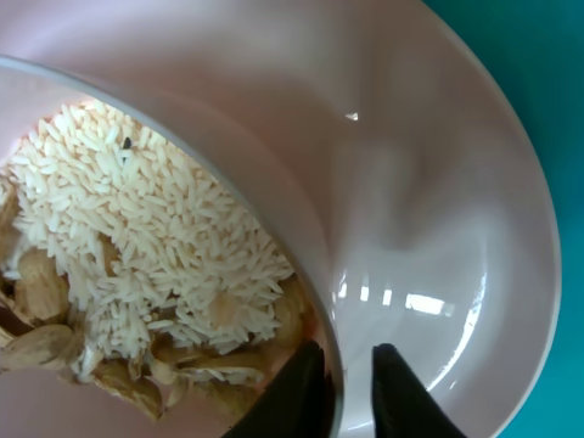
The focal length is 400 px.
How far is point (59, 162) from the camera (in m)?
0.116
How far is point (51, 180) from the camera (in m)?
0.117
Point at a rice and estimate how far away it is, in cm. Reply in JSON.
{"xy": [135, 194], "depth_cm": 11.6}
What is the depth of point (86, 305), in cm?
12.5
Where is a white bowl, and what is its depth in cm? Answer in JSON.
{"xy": [346, 85], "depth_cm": 10.9}
